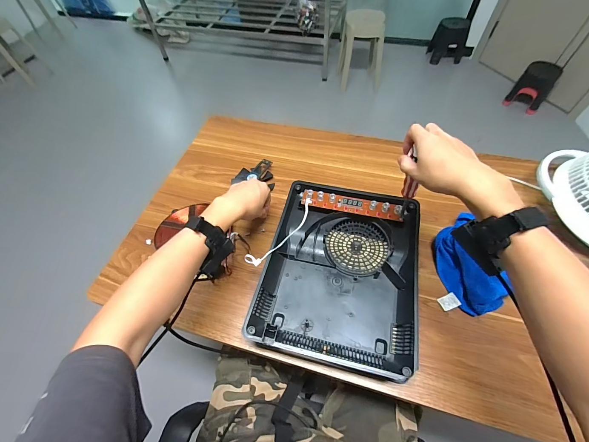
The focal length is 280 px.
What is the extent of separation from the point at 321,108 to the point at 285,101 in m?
0.33

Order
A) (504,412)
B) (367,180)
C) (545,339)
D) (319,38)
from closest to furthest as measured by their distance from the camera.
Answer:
(545,339), (504,412), (367,180), (319,38)

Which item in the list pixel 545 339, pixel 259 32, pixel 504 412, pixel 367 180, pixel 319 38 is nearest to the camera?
pixel 545 339

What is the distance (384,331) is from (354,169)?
402 mm

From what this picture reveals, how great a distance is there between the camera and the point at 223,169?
0.73 m

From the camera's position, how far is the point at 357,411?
22.63 inches

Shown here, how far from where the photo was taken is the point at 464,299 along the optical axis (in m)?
0.50

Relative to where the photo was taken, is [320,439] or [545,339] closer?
[545,339]

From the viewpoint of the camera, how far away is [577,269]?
0.828 feet

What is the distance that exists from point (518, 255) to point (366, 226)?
323 mm

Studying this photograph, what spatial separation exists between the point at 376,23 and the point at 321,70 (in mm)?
552

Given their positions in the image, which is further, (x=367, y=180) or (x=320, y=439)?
(x=367, y=180)

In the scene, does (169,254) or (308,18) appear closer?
(169,254)

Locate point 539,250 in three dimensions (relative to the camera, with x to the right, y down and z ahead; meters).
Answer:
(0.240, 0.029, 0.271)

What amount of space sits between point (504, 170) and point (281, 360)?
70.9 cm

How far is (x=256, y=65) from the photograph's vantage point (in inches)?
97.85

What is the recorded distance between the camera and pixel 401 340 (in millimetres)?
470

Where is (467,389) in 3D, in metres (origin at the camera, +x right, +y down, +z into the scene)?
(0.272, 0.265, 0.433)

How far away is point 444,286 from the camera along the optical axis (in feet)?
1.74

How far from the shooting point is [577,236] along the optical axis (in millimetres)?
532

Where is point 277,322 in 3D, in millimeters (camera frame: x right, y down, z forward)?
(-30, 183, 499)

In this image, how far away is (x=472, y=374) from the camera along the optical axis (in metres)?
0.45

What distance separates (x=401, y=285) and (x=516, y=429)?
0.25 meters
